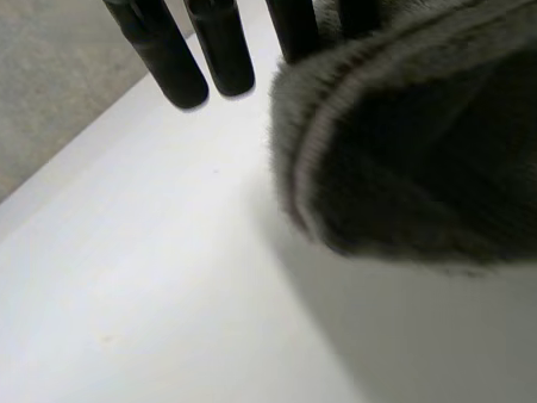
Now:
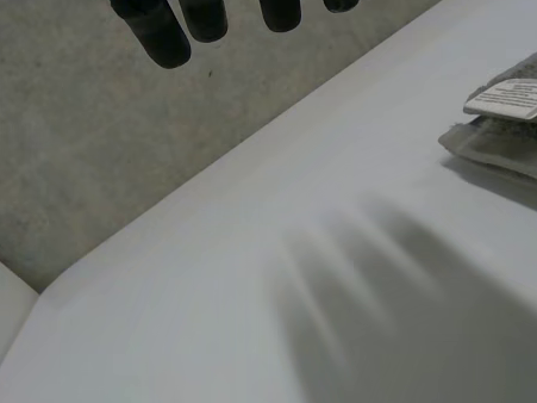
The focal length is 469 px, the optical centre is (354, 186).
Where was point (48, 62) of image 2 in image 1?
out of view
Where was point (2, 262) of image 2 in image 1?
out of view
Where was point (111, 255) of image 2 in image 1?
[36, 194]
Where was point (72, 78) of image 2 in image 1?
out of view
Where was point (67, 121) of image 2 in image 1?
out of view
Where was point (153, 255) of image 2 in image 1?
[77, 191]
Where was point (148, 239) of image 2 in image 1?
[71, 173]
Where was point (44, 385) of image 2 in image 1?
out of view
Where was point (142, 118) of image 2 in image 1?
[42, 42]
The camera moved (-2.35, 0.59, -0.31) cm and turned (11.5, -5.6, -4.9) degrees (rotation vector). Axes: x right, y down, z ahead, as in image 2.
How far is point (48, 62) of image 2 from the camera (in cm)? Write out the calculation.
Match in image 1: out of view, so can't triangulate
Depth by eye ≈ 55.7 cm
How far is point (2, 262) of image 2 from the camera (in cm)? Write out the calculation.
Match in image 1: out of view, so can't triangulate
Depth by eye ≈ 59.8 cm
